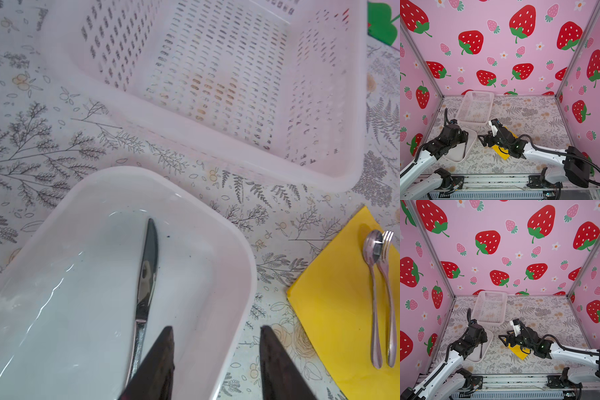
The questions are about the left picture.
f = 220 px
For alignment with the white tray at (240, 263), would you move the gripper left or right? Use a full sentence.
In this image, the white tray at (240, 263) sits on the gripper's right.
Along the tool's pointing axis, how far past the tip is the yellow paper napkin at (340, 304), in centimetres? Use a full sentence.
The approach-axis offset between the TCP and the yellow paper napkin at (340, 304) is 14.2 cm.
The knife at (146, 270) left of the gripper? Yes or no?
Yes
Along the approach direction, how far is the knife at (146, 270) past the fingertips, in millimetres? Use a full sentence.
Measured along the approach axis, the fingertips are short of the knife at (146, 270) by 115 mm.
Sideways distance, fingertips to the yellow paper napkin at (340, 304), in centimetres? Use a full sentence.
With respect to the gripper tips, the lateral displacement of the yellow paper napkin at (340, 304) is 15.9 cm right.
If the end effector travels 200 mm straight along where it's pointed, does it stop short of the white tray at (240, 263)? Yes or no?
No
